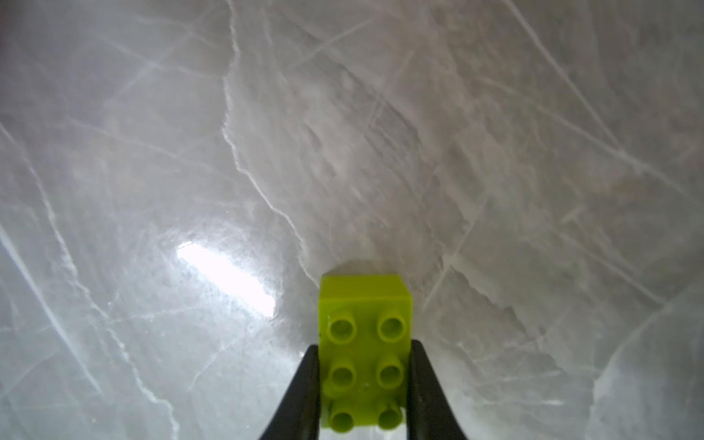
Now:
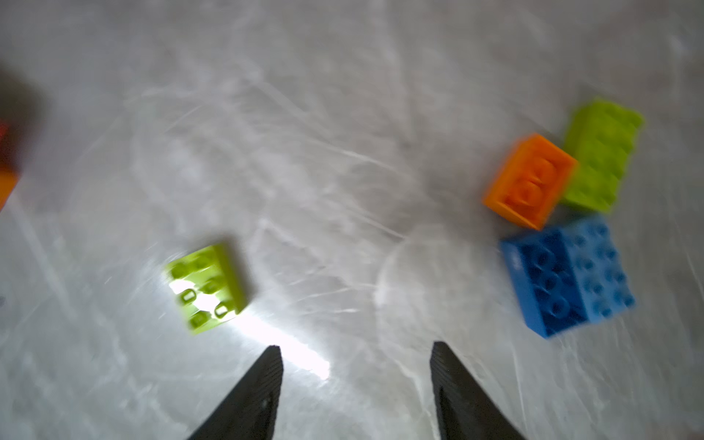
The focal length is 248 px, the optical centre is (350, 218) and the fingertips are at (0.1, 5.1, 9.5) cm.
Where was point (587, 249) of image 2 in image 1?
out of view
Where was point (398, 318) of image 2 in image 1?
[619, 415]
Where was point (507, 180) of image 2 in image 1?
out of view
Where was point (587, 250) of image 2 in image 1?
out of view
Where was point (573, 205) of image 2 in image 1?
out of view
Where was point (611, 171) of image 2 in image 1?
out of view
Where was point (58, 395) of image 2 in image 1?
out of view
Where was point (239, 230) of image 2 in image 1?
[407, 271]
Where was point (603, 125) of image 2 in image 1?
out of view
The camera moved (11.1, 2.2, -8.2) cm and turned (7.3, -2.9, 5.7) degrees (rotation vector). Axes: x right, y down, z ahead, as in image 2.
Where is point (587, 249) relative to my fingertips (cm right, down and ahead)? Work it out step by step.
Same point in image 1: out of view, so can't triangulate
Depth by eye ≈ 16.4 cm
Right of the camera ≈ 15.8 cm
Down from the camera ≈ 1.9 cm
From the fingertips = (right, down, depth) - fingertips = (15.8, 1.9, 16.4) - (0.1, 5.1, 9.5) = (15.7, -3.2, 6.9) cm
Would closing now pinch that exact spot? no
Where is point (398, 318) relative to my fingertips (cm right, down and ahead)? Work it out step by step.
Same point in image 1: (619, 415)
Lens distortion: small
With the camera's turn undone = (619, 415) rotated by (-7.3, 2.9, -5.7) degrees = (707, 453)
Shift in x = 707 - 398 = 309 px
Pixels from centre = 707 - 350 = 357 px
Depth = (focal length × move right - pixels from centre × move ahead) / shift = (248 × 11.1 - 357 × (-8.2)) / 309 = (2752.8 - (-2927.4)) / 309 = 5680.2 / 309 = 18.4 cm
Right of the camera ≈ 3.6 cm
Down from the camera ≈ 6.9 cm
From the fingertips = (right, down, depth) - fingertips = (3.6, 6.9, 18.4) - (0.1, 5.1, 9.5) = (3.5, 1.8, 8.9) cm
Would closing now pinch that exact spot? no
